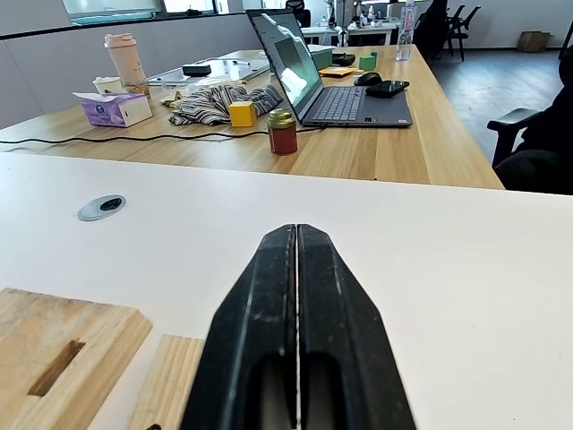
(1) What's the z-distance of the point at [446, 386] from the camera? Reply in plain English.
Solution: That's 17.4 cm.
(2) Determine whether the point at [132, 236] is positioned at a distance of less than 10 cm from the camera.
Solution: no
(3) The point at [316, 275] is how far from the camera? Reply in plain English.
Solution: Close to 6.6 cm.
